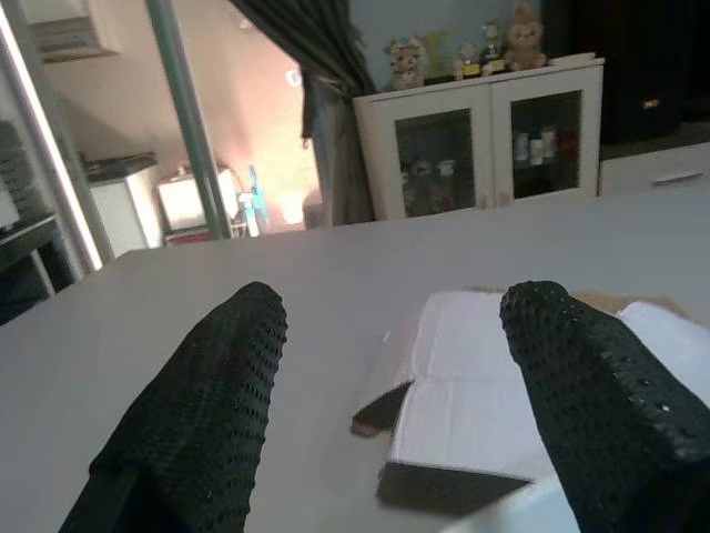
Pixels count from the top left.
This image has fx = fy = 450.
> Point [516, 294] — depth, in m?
0.095 m.
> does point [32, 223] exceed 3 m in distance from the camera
No.
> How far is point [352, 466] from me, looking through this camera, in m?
0.231 m.
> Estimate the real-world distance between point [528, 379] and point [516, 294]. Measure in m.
0.018 m.
